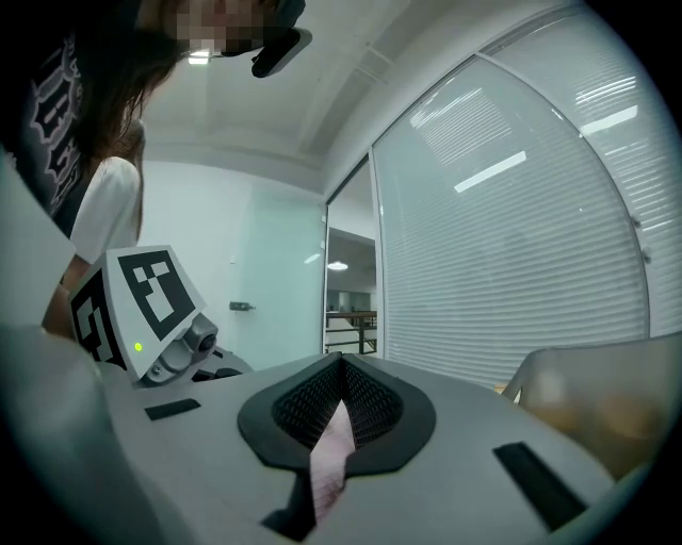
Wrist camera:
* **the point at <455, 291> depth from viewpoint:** 0.5 metres
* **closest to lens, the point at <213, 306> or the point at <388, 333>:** The point at <388, 333>
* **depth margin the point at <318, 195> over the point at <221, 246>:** 0.6 metres
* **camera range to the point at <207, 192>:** 1.3 metres
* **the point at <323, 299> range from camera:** 1.7 metres
